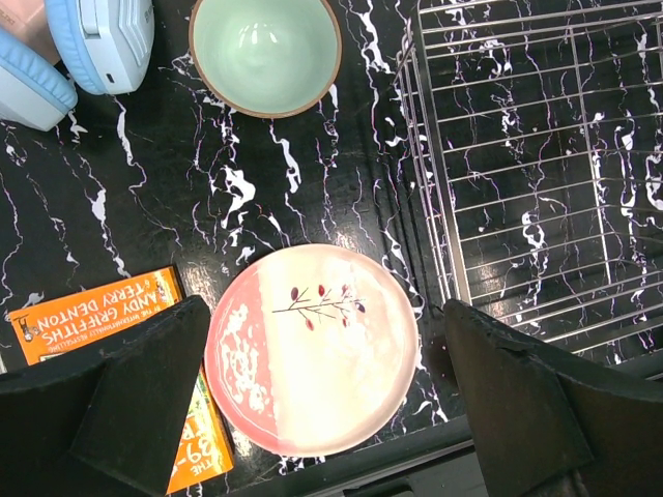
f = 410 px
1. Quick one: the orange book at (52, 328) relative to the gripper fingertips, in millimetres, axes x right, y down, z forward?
(-234, 45, 186)
